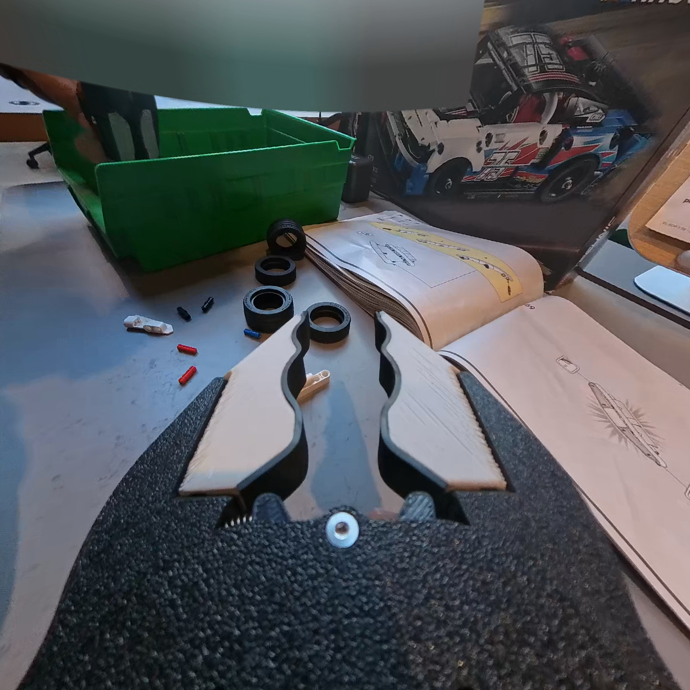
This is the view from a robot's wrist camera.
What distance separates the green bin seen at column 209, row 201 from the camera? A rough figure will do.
291 mm
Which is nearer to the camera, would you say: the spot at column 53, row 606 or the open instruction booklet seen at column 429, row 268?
the spot at column 53, row 606
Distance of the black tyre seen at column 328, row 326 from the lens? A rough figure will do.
272 mm
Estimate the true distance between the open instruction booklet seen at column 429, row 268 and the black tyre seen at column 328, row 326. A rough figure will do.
116 mm
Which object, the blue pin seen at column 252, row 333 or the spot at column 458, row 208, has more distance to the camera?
the spot at column 458, row 208
